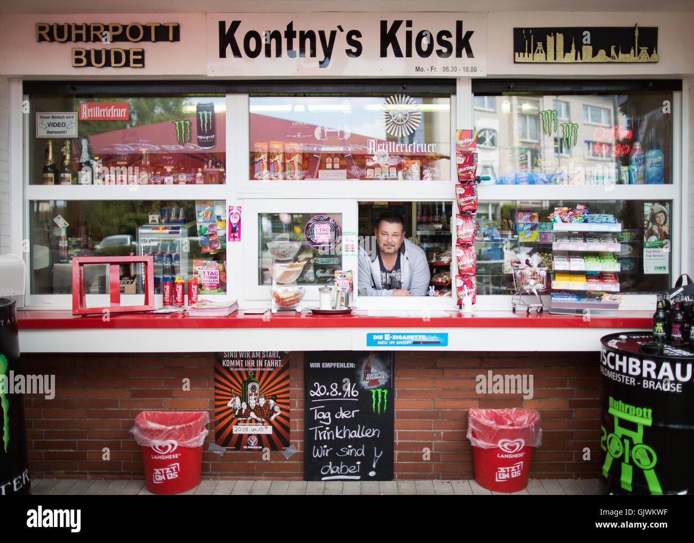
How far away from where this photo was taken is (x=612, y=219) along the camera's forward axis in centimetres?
358

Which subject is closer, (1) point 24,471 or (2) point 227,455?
(1) point 24,471

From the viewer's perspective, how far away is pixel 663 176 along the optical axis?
12.7 feet

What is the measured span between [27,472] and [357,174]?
3033 millimetres

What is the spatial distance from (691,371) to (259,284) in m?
2.86

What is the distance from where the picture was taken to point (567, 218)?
3604 mm

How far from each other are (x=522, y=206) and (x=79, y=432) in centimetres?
383

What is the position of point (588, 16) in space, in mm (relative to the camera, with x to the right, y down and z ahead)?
(1811, -1914, 3672)

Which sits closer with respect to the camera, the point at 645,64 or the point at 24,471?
the point at 24,471

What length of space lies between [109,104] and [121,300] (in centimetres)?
160

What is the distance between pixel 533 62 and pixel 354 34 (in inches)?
54.0

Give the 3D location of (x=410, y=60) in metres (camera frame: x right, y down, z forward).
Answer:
(0.48, -1.60, 3.71)

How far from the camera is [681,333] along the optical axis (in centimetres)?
308

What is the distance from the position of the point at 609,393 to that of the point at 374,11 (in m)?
3.14

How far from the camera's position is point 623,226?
3859mm

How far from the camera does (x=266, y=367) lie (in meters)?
3.65

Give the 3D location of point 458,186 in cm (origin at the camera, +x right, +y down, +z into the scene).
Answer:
(85, -65, 373)

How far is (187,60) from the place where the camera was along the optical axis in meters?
3.71

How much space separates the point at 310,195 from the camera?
382 cm

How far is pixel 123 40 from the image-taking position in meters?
3.72
